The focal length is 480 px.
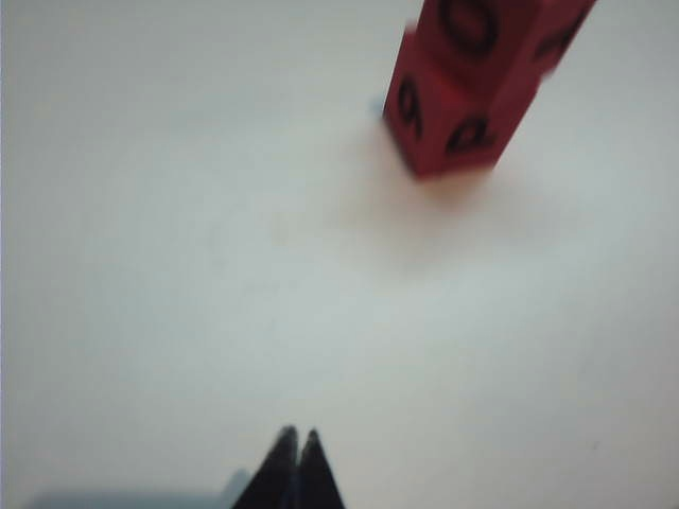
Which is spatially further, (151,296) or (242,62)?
(242,62)

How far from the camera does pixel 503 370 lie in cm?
21.0

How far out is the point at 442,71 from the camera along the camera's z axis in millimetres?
222

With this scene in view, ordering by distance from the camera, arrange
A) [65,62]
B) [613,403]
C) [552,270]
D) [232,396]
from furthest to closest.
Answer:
[65,62], [552,270], [613,403], [232,396]

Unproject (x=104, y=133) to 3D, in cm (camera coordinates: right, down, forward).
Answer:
(-12.2, -6.2, 24.3)

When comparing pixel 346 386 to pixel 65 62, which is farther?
pixel 65 62

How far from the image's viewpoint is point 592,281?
0.792ft

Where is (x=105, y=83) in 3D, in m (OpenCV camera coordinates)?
(-0.130, -0.092, 0.259)

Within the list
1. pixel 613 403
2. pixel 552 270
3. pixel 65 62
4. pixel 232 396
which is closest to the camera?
pixel 232 396

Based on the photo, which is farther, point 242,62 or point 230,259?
point 242,62

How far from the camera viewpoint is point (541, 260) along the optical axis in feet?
0.798

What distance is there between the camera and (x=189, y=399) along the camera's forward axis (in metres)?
0.185

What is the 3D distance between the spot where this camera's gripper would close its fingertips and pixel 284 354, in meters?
0.106

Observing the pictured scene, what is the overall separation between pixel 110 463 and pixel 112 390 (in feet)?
0.086

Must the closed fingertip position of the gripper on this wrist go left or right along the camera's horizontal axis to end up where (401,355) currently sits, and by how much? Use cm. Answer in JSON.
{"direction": "right", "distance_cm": 3.2}

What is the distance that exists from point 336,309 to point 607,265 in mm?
143

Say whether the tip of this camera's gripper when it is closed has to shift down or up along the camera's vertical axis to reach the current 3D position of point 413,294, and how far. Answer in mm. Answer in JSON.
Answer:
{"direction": "up", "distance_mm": 20}

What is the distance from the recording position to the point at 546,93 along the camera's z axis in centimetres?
30.9

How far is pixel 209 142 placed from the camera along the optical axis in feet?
0.820

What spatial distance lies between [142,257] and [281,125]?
103 mm

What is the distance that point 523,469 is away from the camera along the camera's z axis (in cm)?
19.0

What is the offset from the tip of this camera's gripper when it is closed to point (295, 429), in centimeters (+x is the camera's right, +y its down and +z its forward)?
(-1.1, 2.9, 9.0)

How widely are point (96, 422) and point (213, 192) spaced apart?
11.2 cm

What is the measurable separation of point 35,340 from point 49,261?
0.117 ft

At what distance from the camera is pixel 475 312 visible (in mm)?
223

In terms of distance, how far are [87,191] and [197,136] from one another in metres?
0.060

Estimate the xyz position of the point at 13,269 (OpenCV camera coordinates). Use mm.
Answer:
(-139, 6, 201)
